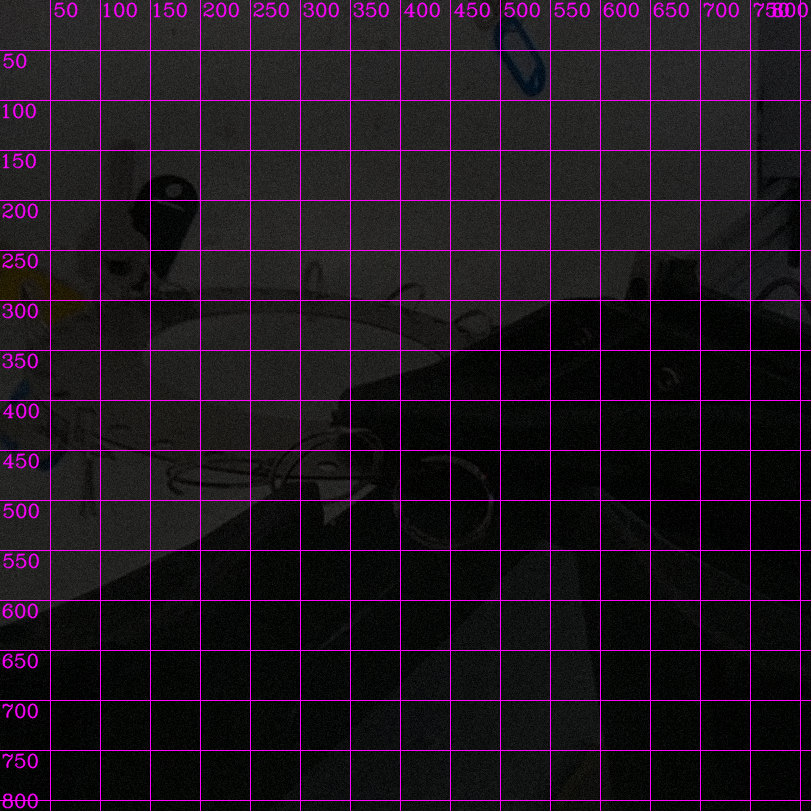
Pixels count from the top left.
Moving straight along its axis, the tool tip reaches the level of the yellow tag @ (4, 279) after 4.4 inches.
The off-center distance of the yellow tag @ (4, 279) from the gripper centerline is 6.2 inches left.
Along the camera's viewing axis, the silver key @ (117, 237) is 10.8 inches out.
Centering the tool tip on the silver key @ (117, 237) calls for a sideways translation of 5.1 inches left.
